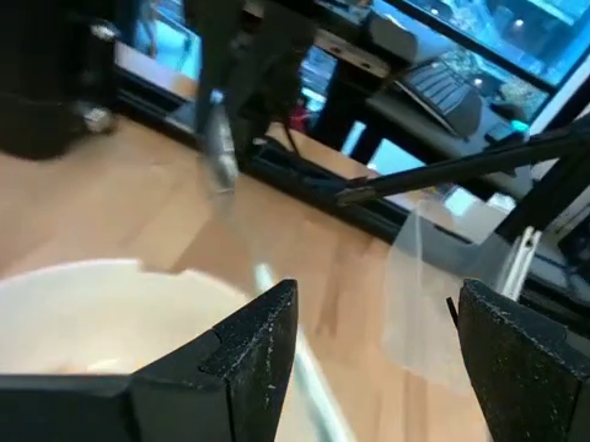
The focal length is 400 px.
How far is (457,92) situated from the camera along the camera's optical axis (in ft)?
3.08

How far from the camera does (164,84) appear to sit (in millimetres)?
575

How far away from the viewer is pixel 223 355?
66 millimetres

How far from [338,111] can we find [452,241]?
391mm

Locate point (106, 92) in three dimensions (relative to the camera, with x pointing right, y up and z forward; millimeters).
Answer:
(-192, 132, 429)

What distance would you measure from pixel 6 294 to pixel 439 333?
0.38m

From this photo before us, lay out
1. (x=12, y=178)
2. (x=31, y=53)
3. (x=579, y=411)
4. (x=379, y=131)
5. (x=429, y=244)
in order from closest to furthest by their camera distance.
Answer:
1. (x=579, y=411)
2. (x=31, y=53)
3. (x=12, y=178)
4. (x=429, y=244)
5. (x=379, y=131)

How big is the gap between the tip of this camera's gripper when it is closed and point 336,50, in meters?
0.18

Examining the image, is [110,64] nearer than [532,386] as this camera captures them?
No

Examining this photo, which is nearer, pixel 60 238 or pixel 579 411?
pixel 579 411

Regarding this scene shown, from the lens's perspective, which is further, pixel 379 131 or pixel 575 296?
pixel 379 131

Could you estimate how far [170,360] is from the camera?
6.5 cm

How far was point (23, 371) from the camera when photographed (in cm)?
21.9

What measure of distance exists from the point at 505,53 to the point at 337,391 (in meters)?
3.47

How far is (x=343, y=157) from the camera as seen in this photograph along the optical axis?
2.105 feet

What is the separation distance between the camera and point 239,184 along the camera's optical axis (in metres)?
0.49

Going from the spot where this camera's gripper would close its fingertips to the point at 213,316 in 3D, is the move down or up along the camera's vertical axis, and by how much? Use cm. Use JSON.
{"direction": "down", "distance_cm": 3.8}

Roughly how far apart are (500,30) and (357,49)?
11.277 feet

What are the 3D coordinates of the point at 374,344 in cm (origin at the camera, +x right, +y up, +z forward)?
(7.7, -12.0, 37.8)

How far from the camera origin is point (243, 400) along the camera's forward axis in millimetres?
66

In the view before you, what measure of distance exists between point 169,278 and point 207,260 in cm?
13.9

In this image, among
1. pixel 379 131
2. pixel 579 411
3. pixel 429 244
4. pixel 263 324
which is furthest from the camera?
pixel 379 131

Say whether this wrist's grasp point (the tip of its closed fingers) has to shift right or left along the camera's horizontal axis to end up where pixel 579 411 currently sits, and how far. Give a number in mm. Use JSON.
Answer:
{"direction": "right", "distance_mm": 20}

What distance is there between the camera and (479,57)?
3.06m

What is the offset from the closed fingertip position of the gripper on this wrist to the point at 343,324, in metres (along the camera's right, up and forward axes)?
(0.026, -0.081, 0.275)

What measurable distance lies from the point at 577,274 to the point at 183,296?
3.13 metres

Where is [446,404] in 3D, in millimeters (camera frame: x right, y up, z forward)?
(142, -172, 355)
